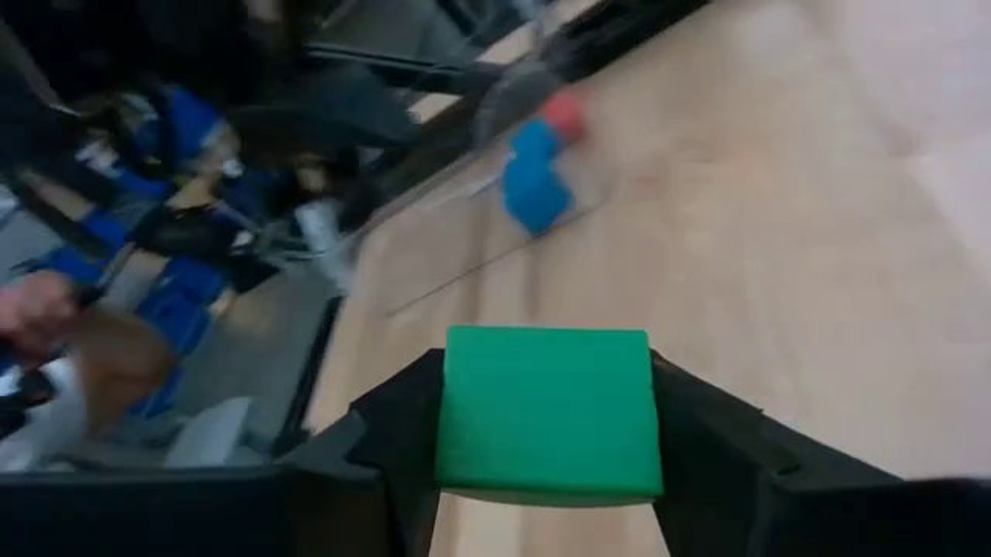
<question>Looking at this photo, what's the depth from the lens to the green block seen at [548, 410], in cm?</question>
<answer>8.8 cm.</answer>
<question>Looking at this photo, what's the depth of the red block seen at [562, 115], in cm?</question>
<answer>35.9 cm.</answer>
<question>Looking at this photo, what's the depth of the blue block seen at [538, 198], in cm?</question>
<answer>32.8 cm.</answer>
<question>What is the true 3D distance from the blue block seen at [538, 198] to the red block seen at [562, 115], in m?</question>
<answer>0.074 m.</answer>
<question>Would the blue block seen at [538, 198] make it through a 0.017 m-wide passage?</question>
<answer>No.</answer>
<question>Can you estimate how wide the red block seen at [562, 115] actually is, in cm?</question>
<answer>2.5 cm.</answer>
